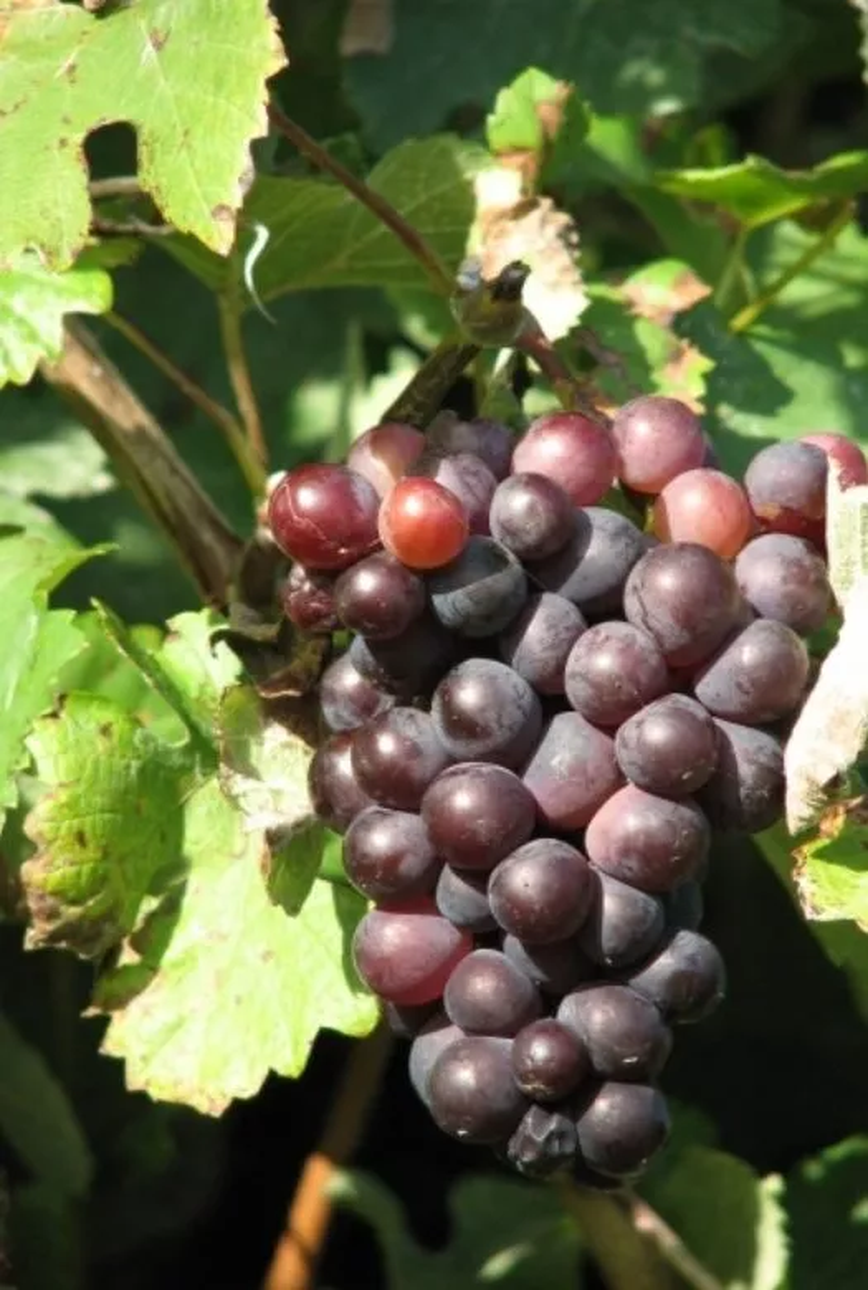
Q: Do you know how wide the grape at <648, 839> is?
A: 0.015 meters
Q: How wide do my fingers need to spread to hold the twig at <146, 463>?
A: 0.009 meters
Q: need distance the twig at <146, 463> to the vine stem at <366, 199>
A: 0.054 meters
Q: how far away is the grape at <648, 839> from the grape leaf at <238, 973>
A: 0.077 meters
